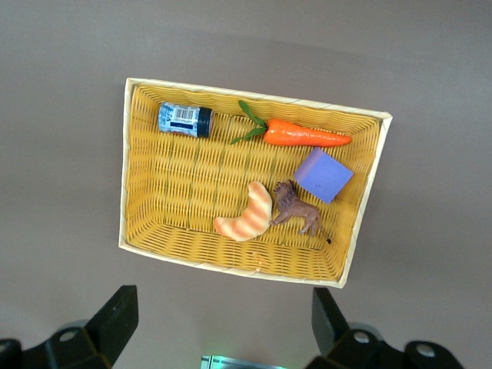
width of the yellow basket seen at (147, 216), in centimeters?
38.2 cm
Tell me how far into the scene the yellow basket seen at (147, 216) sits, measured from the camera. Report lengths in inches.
21.3 in
